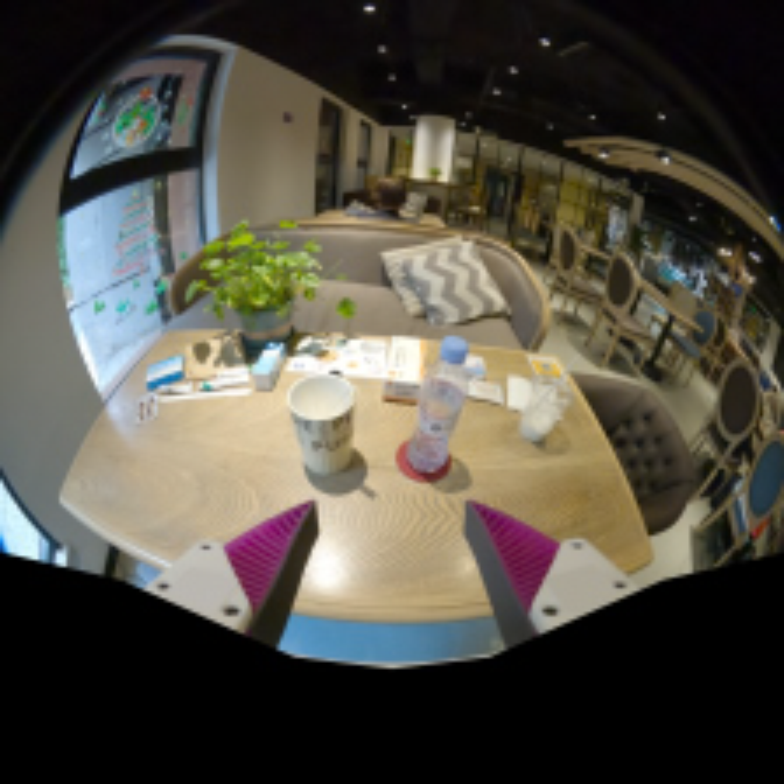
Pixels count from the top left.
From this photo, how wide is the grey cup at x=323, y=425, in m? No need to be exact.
0.07 metres

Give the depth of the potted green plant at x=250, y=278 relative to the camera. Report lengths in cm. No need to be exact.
56 centimetres

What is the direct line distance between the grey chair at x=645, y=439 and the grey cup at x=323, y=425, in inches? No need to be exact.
40 inches

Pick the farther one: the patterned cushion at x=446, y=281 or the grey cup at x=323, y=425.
the patterned cushion

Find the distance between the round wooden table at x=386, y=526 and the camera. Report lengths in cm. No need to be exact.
39 centimetres

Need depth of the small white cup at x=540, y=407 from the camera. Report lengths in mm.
494 millimetres

